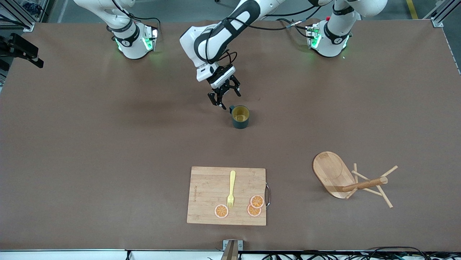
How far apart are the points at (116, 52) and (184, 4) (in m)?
1.514
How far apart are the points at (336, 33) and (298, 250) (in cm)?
98.9
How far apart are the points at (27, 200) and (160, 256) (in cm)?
63.8
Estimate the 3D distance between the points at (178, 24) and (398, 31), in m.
1.246
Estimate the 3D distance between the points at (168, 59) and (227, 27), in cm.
63.2
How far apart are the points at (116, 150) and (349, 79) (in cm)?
121.0
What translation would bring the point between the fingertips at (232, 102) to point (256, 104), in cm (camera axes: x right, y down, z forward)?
12.1, -0.1, 11.6
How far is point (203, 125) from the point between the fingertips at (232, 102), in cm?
19.0
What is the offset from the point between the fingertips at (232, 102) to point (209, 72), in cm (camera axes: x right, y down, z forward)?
-8.7, -9.1, -17.2
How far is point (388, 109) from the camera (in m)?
1.163
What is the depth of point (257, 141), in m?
1.114
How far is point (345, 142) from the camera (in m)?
1.103
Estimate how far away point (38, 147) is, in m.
1.120
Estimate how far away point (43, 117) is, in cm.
117.6
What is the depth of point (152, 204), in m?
1.025
